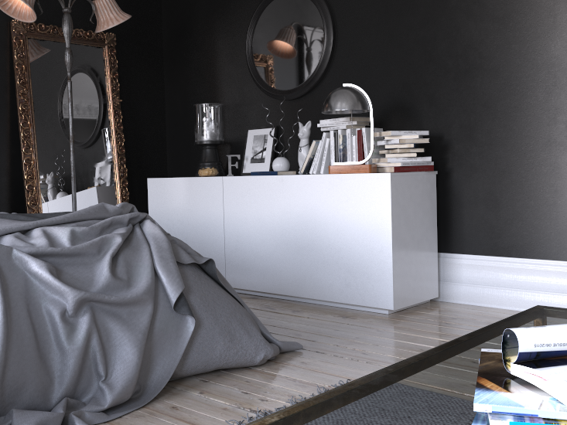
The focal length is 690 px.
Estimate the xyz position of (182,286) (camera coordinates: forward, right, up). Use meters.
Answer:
(3.00, -0.45, -0.32)

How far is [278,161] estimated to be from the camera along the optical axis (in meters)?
5.17

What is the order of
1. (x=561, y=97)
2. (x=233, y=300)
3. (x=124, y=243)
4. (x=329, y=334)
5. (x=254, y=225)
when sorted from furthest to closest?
(x=254, y=225)
(x=561, y=97)
(x=329, y=334)
(x=233, y=300)
(x=124, y=243)

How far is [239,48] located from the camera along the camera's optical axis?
231 inches

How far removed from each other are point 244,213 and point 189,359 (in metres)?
2.13

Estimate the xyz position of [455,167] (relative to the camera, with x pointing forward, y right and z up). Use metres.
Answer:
(4.62, 1.14, 0.30)

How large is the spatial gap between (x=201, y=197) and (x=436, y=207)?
5.92ft

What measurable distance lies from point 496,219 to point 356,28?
1.74m

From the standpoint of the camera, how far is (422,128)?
187 inches

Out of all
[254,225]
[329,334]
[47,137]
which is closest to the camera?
[329,334]

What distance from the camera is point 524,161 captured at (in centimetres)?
432

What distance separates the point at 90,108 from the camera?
19.2 feet

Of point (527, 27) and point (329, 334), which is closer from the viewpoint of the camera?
point (329, 334)

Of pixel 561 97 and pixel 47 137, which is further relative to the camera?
pixel 47 137

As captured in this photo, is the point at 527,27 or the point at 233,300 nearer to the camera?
the point at 233,300

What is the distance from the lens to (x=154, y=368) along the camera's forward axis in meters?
2.88

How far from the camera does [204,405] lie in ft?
8.93

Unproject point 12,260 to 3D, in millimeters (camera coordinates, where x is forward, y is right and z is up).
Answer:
(2644, -1061, -187)

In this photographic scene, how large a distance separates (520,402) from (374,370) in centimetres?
239

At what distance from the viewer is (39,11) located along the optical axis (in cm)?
554

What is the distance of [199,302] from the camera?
3104 mm

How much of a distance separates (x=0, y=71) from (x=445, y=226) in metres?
3.60

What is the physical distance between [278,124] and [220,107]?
0.57 meters
